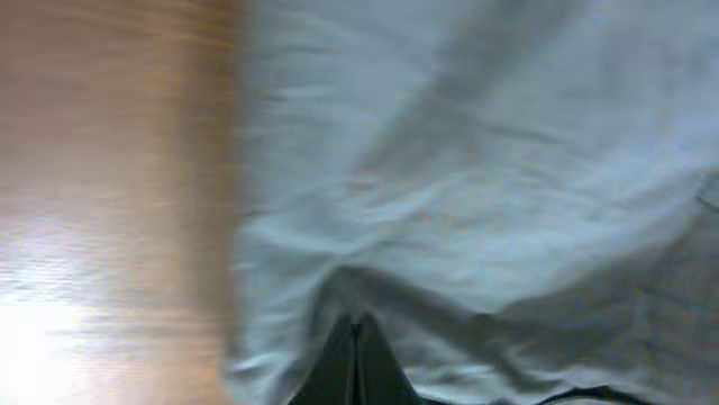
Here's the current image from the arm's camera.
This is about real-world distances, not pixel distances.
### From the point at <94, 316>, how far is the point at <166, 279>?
approximately 4 centimetres

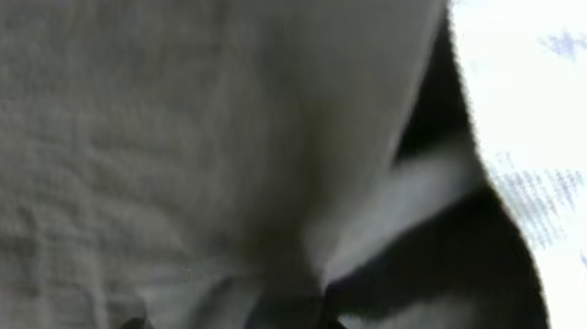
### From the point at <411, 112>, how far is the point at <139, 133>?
approximately 5 centimetres

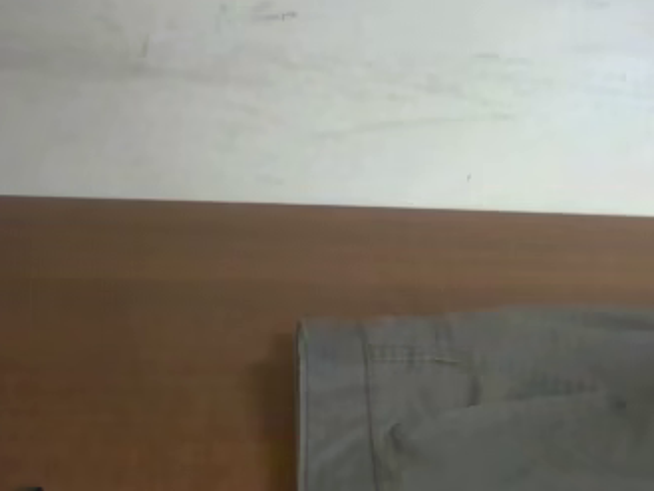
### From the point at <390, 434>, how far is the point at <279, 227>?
approximately 28 centimetres

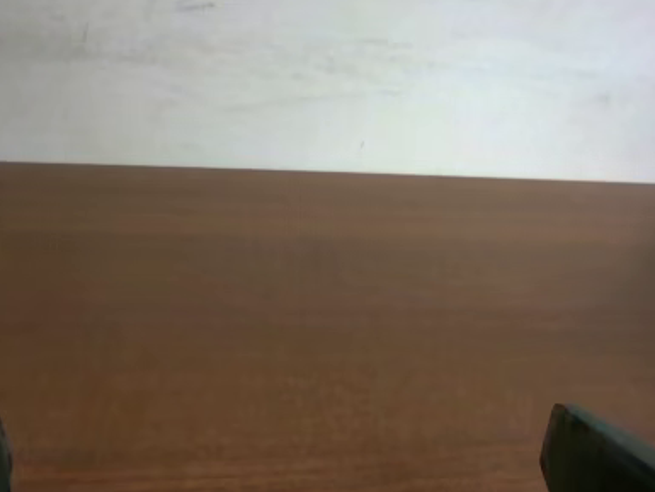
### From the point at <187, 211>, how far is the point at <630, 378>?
approximately 38 centimetres

